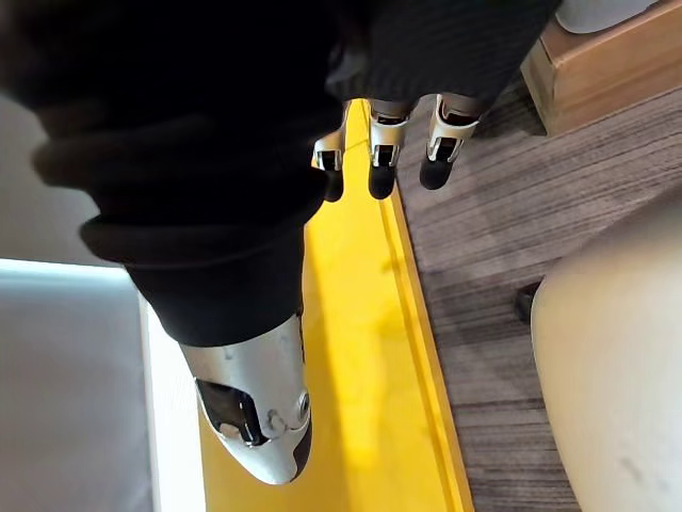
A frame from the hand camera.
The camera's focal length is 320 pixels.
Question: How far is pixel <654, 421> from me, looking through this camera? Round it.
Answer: The depth is 10cm.

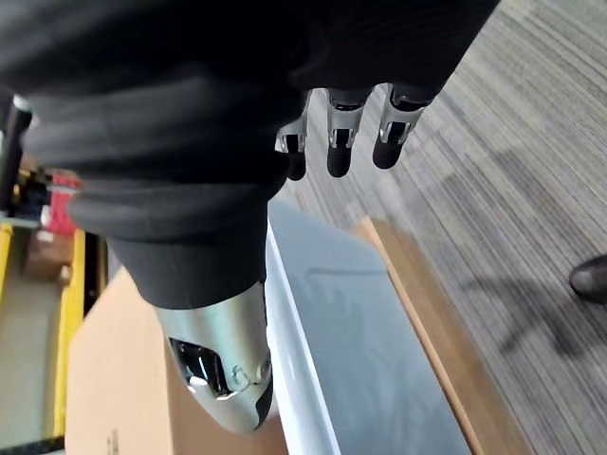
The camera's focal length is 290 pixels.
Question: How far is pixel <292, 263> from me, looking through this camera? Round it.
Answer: The depth is 32cm.

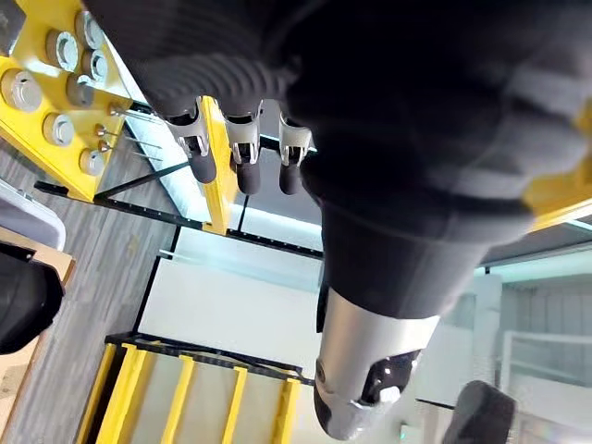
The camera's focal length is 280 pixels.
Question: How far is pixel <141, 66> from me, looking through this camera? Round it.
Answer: The depth is 8cm.

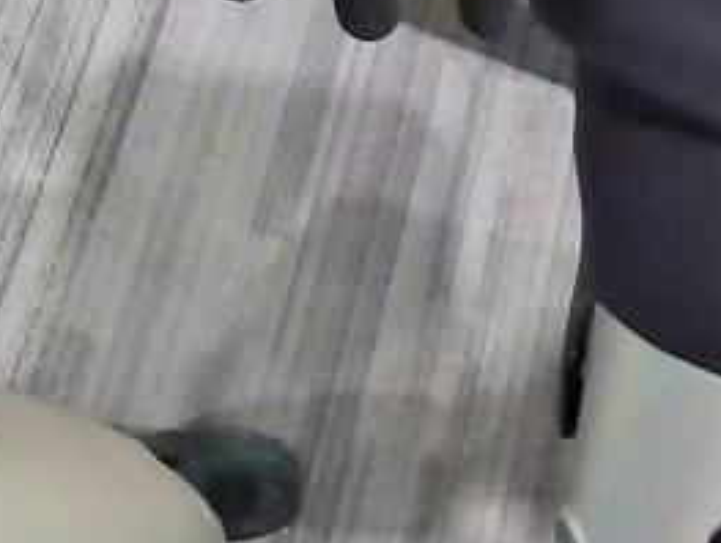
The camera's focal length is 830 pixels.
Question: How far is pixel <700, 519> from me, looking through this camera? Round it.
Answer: The depth is 10cm.

